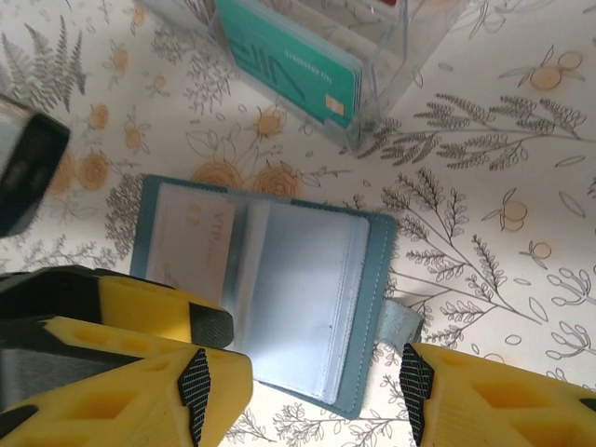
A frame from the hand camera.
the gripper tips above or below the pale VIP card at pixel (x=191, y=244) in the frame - below
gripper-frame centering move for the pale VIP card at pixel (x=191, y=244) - 6.4 cm to the left, 2.9 cm down
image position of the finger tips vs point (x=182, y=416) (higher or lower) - higher
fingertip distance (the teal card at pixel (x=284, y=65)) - 13.5 cm
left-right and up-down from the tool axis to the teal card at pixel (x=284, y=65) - 0.8 cm to the left, 6.7 cm up
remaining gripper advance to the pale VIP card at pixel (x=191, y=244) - 11.8 cm
